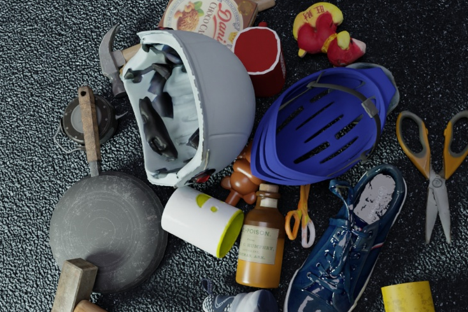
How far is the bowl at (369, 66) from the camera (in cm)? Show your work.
Edges: (352, 63), (394, 109)
Physical span ≈ 10.1 cm
Apparent span = √((394 − 352)² + (109 − 63)²) = 62 px
Focal length ≈ 580 px
Depth = focal length × physical span / apparent span = 580 × 10.1 / 62 = 94.5 cm
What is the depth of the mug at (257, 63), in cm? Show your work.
Edges: (246, 28), (279, 92)
Physical span ≈ 12.1 cm
Apparent span = √((279 − 246)² + (92 − 28)²) = 72 px
Depth = focal length × physical span / apparent span = 580 × 12.1 / 72 = 97.5 cm
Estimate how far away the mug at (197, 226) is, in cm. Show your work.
Edges: (166, 202), (237, 237)
Physical span ≈ 12.5 cm
Apparent span = √((237 − 166)² + (237 − 202)²) = 79 px
Depth = focal length × physical span / apparent span = 580 × 12.5 / 79 = 91.8 cm
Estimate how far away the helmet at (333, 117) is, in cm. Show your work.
Edges: (251, 171), (394, 80)
Physical span ≈ 23.8 cm
Apparent span = √((394 − 251)² + (171 − 80)²) = 169 px
Depth = focal length × physical span / apparent span = 580 × 23.8 / 169 = 81.7 cm
